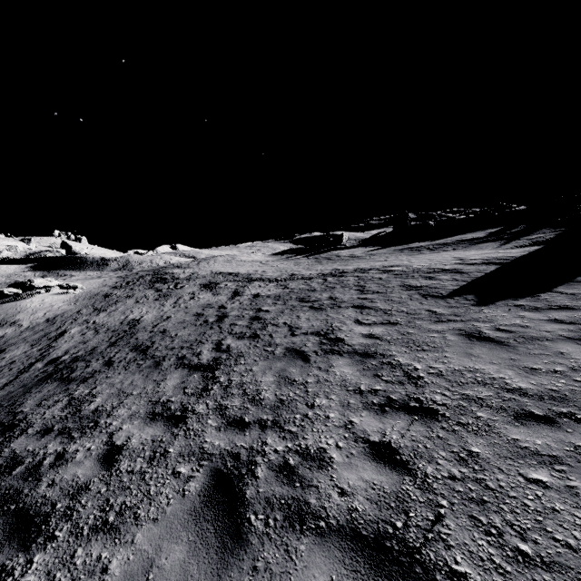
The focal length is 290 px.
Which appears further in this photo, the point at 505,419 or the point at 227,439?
the point at 227,439

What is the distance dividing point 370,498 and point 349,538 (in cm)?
47

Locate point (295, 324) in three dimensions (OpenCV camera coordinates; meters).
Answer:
(0.17, 1.13, 9.64)

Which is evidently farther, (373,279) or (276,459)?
(373,279)

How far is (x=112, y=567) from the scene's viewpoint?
2.79 metres

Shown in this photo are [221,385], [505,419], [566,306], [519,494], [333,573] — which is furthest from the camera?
[566,306]

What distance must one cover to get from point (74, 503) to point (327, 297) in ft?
34.4

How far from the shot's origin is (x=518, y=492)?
9.26 feet

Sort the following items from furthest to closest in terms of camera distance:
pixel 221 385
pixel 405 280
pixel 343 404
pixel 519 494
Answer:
pixel 405 280
pixel 221 385
pixel 343 404
pixel 519 494

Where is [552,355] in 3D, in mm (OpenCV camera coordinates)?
(4652, 1153, 5160)

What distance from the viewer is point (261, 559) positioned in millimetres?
2615

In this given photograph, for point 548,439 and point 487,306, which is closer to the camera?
point 548,439

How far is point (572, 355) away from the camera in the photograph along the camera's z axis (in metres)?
5.05

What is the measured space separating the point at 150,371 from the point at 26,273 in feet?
194

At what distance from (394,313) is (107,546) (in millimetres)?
8119

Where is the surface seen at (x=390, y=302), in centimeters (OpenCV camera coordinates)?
(355, 43, 1028)

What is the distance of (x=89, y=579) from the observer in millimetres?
2723

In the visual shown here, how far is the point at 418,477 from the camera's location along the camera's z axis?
3176 millimetres

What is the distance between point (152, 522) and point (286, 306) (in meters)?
9.66

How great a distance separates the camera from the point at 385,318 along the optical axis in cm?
871

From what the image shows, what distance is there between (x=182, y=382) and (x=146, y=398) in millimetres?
776

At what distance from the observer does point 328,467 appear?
3508 mm

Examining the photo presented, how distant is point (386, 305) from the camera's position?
1004cm
